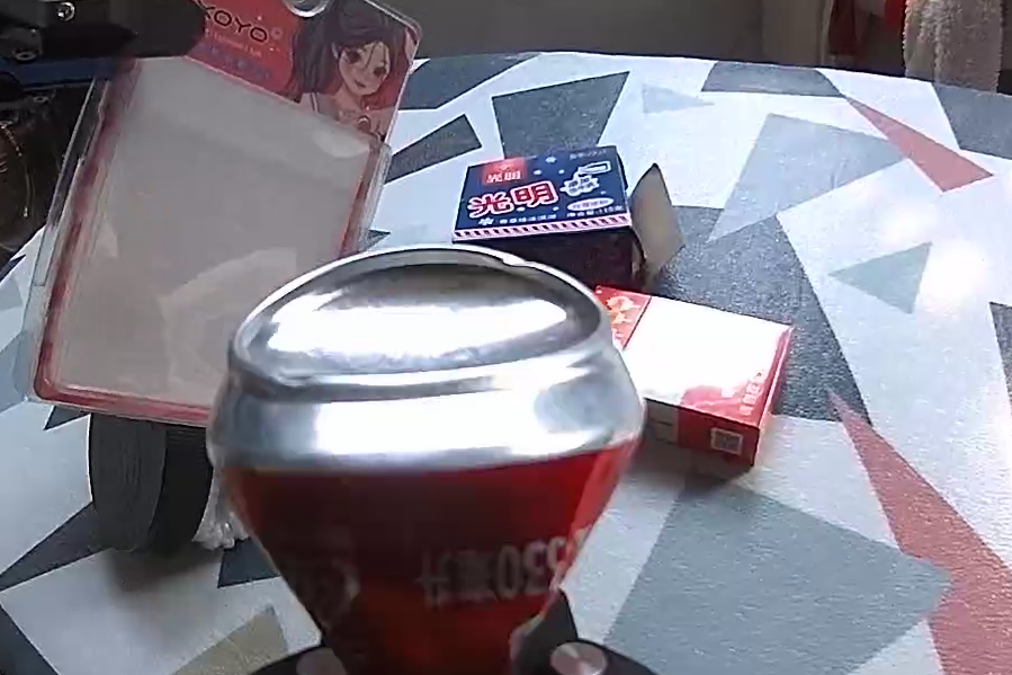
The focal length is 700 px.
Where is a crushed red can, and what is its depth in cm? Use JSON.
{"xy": [424, 427], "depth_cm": 7.0}
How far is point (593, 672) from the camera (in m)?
0.079
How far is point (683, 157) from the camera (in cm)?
39.6
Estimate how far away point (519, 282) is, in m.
0.096
